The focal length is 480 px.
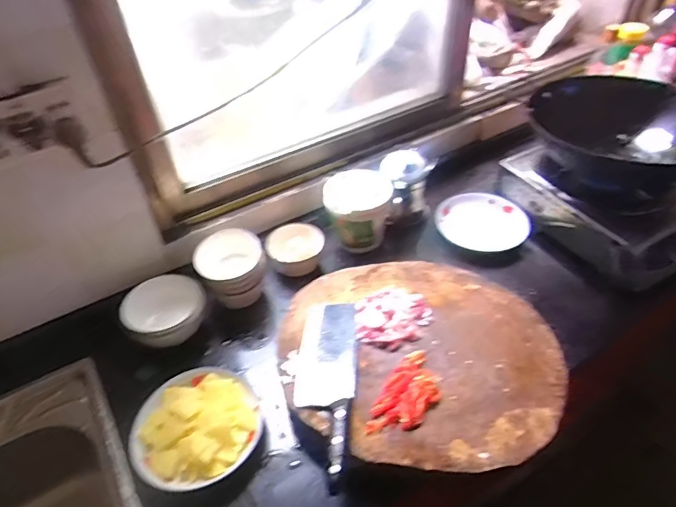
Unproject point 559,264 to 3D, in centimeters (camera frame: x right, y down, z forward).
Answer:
(44.3, 2.2, 95.9)

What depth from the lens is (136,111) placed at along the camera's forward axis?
2.404 feet

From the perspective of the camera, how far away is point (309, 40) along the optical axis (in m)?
1.177

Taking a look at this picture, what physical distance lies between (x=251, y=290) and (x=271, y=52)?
0.654 meters

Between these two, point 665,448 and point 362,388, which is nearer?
point 362,388

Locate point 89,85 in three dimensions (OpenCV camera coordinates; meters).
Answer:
(-0.337, -0.228, 0.651)

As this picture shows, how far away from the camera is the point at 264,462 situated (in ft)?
2.280

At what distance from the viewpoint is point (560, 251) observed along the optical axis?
3.150 feet

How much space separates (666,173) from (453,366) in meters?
0.495

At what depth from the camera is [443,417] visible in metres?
0.642

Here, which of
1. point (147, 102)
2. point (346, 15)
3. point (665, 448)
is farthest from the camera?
point (665, 448)

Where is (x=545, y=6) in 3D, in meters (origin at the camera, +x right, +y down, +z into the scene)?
(0.558, -0.664, 1.285)

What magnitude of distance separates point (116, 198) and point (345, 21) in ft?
2.262

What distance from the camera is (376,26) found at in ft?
3.620

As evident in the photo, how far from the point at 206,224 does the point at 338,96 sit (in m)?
0.560

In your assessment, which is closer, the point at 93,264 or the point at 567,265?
the point at 93,264

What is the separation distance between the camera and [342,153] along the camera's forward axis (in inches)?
41.43

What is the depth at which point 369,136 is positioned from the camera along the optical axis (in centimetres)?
106.0

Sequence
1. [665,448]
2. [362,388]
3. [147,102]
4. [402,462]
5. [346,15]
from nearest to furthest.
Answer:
[402,462], [362,388], [147,102], [346,15], [665,448]

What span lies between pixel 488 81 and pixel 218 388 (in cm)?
101.0

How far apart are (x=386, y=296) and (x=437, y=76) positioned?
0.593 metres

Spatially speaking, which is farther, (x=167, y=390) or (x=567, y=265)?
(x=567, y=265)

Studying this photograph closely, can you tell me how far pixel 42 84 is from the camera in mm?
614
